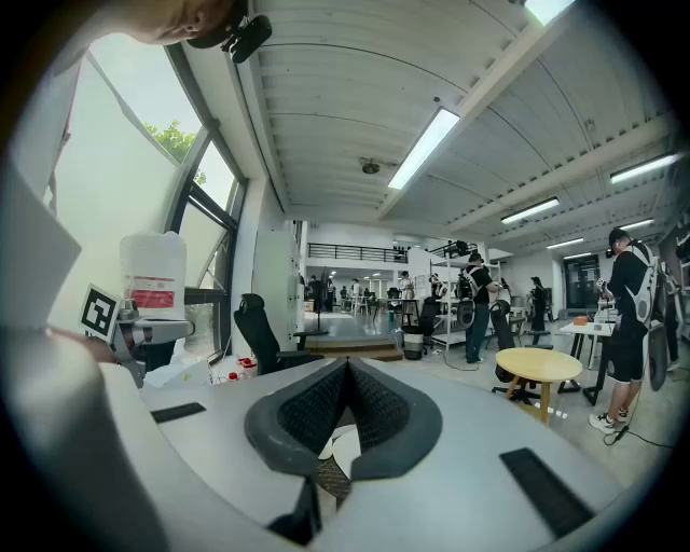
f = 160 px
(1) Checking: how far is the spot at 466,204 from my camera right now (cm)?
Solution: 263.9 cm
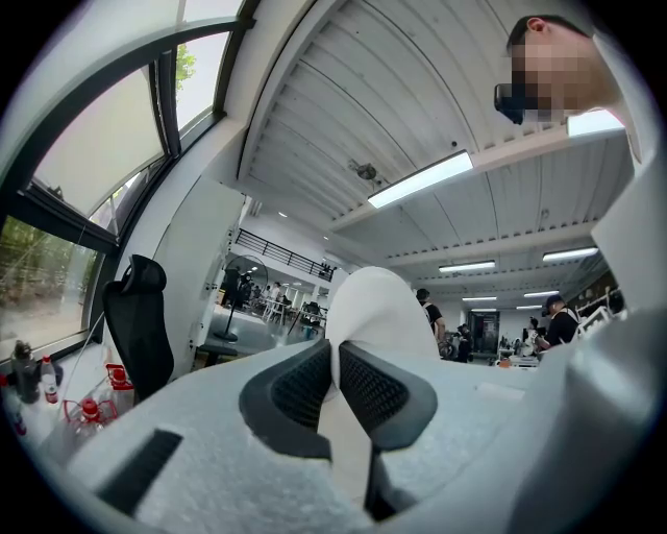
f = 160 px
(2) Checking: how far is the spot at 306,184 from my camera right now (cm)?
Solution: 230.1 cm
